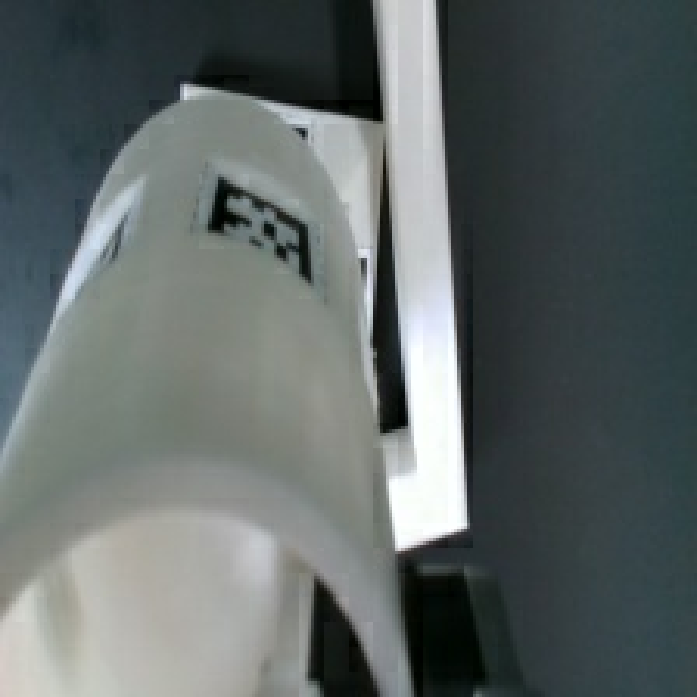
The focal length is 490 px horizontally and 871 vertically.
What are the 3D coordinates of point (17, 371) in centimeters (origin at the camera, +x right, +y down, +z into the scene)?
(-15.5, 0.7, 22.8)

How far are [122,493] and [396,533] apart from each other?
16.8cm

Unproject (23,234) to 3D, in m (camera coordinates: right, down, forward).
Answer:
(-0.147, -0.027, 0.219)

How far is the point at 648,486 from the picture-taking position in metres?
0.252

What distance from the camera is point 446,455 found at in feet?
0.699

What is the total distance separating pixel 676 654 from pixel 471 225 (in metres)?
0.180

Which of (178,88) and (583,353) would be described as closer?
(178,88)

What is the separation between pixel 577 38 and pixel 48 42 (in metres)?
0.228

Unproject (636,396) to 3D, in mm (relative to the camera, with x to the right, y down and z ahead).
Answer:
(140, 15, 244)

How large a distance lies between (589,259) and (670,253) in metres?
0.040

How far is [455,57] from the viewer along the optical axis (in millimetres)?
217

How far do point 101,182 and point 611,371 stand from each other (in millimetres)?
243

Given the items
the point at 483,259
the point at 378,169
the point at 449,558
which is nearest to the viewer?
the point at 378,169

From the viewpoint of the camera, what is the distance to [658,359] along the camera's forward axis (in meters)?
0.242

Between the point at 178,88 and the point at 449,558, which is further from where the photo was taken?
the point at 449,558

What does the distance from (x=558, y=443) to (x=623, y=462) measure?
35 millimetres

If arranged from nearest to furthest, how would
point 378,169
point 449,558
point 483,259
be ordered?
point 378,169, point 483,259, point 449,558

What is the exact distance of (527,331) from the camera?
0.776ft

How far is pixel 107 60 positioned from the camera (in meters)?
0.210

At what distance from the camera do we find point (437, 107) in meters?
0.190

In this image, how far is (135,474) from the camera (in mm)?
61

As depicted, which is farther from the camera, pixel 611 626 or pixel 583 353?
pixel 611 626

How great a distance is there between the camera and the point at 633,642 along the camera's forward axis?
0.265 metres
